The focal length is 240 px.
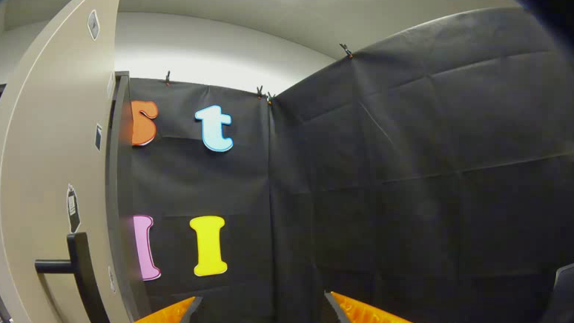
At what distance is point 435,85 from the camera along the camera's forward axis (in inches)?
22.98

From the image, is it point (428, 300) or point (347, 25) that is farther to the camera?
point (347, 25)

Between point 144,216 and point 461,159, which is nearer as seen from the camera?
point 461,159

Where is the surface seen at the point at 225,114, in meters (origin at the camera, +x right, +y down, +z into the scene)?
(-0.304, -0.275, 1.149)

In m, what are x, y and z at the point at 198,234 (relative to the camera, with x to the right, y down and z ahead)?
(-0.362, 0.337, 0.883)

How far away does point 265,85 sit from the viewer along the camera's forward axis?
4.802ft

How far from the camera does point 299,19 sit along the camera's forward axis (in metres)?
1.653

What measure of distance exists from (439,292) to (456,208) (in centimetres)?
26.8

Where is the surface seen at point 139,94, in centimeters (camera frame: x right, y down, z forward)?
(-62.5, -35.9, 86.3)

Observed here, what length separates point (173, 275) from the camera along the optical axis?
0.751 metres

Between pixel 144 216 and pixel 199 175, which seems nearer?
pixel 144 216

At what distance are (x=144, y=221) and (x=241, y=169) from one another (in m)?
0.521

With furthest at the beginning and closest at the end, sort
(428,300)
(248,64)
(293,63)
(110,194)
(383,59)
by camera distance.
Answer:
(293,63)
(248,64)
(383,59)
(428,300)
(110,194)

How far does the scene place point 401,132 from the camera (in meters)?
0.669

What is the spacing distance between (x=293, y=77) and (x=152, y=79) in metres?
1.048

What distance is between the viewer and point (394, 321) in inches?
3.27

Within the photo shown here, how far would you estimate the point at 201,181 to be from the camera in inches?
37.88

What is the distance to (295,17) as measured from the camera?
1.629 metres

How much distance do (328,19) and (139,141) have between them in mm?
1796

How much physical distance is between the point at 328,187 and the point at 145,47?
121.6cm

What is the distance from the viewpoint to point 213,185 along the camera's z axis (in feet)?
3.275

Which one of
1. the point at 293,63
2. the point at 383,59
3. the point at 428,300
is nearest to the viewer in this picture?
the point at 428,300

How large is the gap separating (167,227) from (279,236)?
0.506 m
